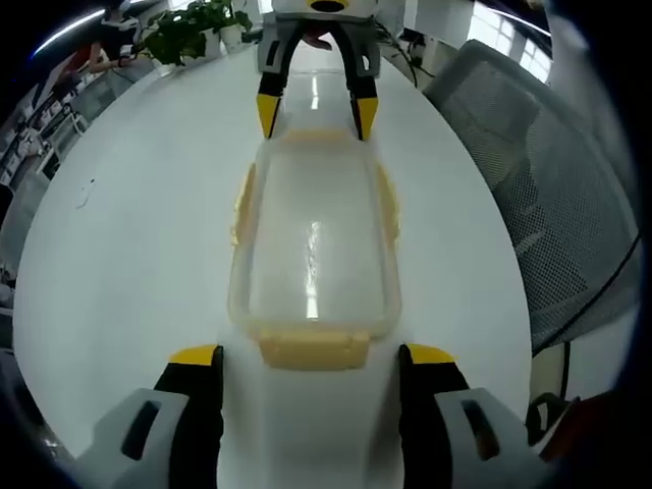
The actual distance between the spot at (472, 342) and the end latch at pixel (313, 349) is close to 11.4 centimetres.
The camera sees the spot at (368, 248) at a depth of 14.8 centimetres.
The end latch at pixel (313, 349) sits 11.1 centimetres from the camera.
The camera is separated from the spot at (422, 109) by 25.0 centimetres.
